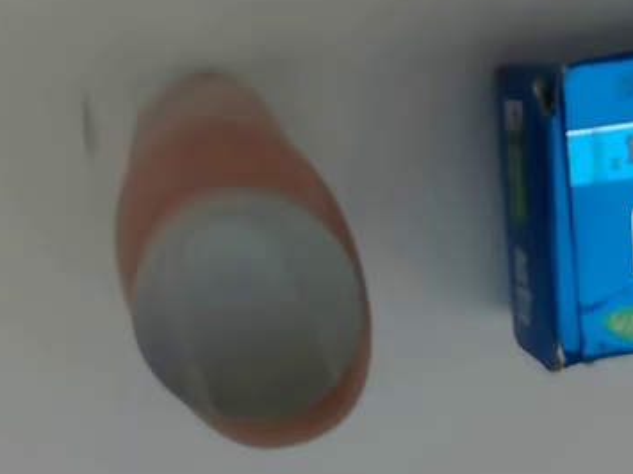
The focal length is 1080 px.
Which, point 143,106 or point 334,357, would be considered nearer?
point 334,357

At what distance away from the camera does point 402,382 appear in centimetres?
25.8

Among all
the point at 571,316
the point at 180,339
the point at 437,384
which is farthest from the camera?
the point at 437,384

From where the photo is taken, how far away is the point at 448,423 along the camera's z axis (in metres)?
0.26

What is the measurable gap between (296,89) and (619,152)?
0.232 ft

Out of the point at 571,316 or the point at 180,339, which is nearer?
the point at 180,339

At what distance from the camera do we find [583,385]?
10.39 inches

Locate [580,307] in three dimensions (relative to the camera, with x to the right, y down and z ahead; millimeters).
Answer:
(51, 14, 215)

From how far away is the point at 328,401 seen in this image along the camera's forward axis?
0.14m

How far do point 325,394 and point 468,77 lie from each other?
0.406 feet

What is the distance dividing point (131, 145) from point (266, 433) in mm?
113

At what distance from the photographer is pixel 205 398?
0.452 feet

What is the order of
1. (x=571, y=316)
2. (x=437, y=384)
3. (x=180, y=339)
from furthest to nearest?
(x=437, y=384), (x=571, y=316), (x=180, y=339)

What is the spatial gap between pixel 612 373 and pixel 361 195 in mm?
75

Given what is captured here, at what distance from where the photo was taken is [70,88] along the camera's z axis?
9.24 inches

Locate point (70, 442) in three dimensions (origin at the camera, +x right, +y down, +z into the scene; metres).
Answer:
(-0.058, 0.048, 0.251)

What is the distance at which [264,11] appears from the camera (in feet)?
0.78

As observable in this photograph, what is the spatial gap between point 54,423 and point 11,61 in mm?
83

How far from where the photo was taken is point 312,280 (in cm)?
13.6

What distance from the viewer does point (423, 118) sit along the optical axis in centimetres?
24.6

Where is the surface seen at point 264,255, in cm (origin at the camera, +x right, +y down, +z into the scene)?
(-0.6, 0.2, 13.5)

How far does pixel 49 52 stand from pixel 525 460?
0.483ft

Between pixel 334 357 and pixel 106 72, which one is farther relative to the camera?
pixel 106 72
